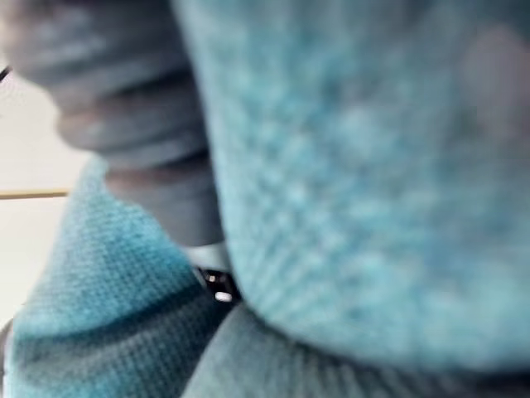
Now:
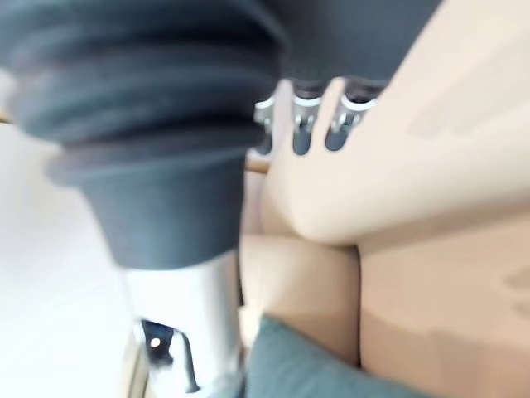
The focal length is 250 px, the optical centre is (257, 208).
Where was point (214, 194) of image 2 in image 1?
moved
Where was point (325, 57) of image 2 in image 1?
moved
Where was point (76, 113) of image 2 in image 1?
moved
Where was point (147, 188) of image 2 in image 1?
moved
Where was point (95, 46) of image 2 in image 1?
moved
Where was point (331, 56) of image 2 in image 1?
moved
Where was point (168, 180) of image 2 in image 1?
moved
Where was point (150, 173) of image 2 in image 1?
moved
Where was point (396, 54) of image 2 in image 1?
moved
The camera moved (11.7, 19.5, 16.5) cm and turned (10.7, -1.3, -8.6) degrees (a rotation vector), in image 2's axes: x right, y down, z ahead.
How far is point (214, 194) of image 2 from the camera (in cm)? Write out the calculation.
Same point in image 1: it moved, so can't triangulate
Depth: about 7.2 cm
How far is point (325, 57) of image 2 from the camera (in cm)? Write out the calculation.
Same point in image 1: it moved, so can't triangulate
Depth: about 6.3 cm
